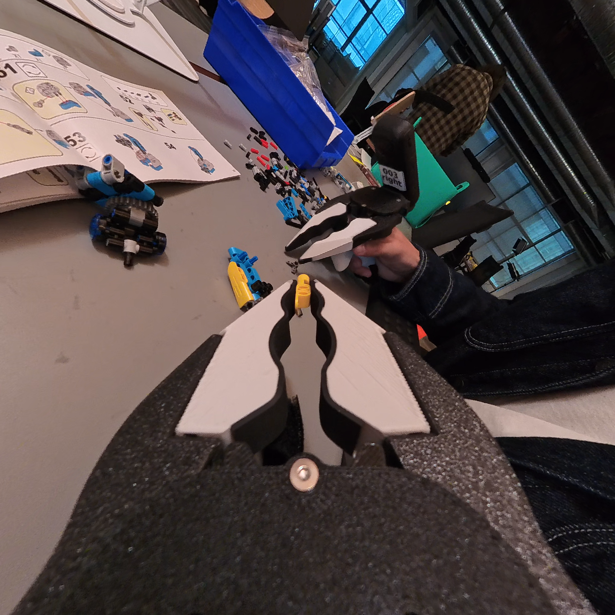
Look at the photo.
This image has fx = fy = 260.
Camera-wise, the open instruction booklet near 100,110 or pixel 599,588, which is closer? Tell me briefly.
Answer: Pixel 599,588 is closer to the camera.
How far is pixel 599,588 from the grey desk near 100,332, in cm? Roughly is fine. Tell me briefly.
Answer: They're about 30 cm apart.
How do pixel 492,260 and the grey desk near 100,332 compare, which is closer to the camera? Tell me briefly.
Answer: The grey desk near 100,332, it seems.
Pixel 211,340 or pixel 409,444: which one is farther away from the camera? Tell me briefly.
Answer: Pixel 211,340, by depth.
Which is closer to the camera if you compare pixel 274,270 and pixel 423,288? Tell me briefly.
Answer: Looks like pixel 274,270.
